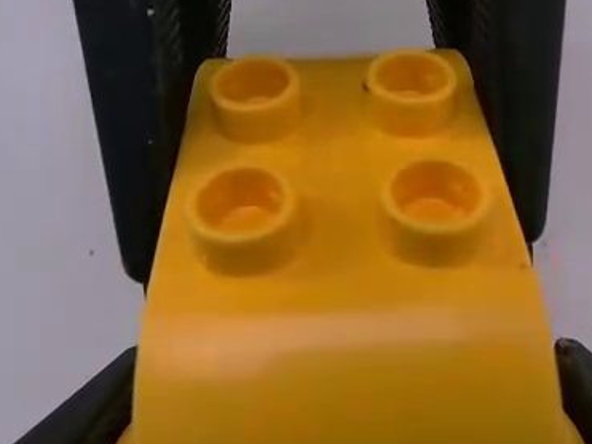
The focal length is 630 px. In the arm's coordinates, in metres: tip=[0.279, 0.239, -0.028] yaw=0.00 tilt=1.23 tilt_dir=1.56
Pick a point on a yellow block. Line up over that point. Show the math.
Yellow block: pixel (348, 368)
Going straight down, the gripper lands at: (352, 380)
Offset right in the picture: about -0.001 m
Offset up in the picture: about -0.020 m
Picture right, in the arm's axes = (cos(yaw), sin(yaw)) = (cos(0.00), sin(0.00)) = (1.000, 0.000)
Picture up, in the arm's axes = (-sin(yaw), cos(yaw)) = (0.000, 1.000)
Move = offset right * picture right + offset up * picture up = -0.001 * (1.000, 0.000) + (-0.020) * (0.000, 1.000) = (-0.001, -0.020) m
Target = tip + move = (0.279, 0.239) + (-0.001, -0.020) = (0.278, 0.219) m
Distance to move = sqrt((-0.001)^2 + (-0.020)^2) = 0.02002 m
Lined up before moving (within 0.02 m)? 0.02002 >= 0.02, so no
